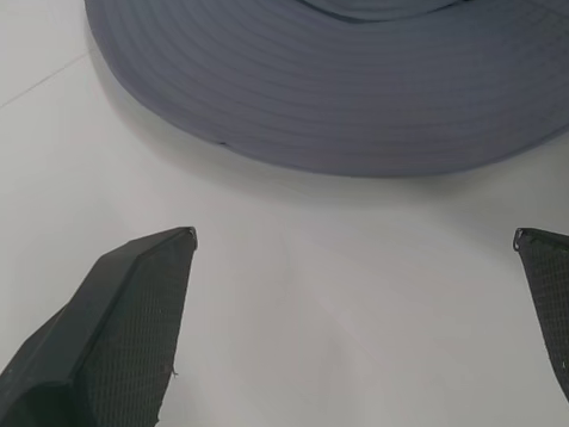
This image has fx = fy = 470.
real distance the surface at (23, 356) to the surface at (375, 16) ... 21.0 centimetres.
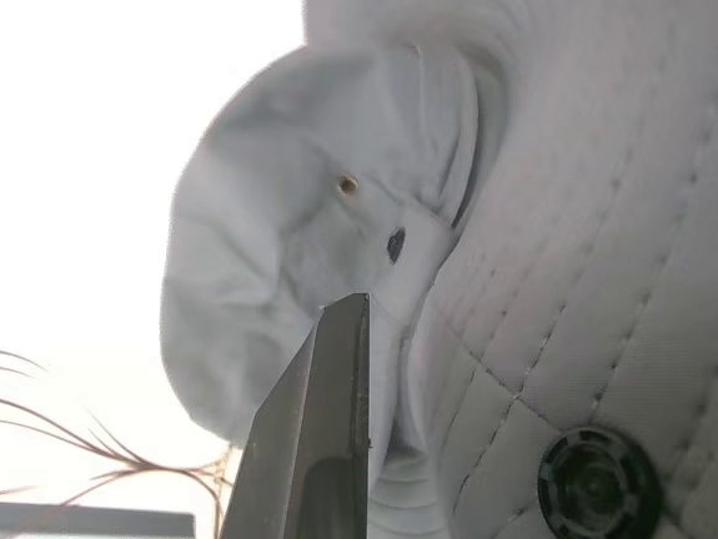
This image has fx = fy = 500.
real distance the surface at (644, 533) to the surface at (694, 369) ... 2.4 centimetres.
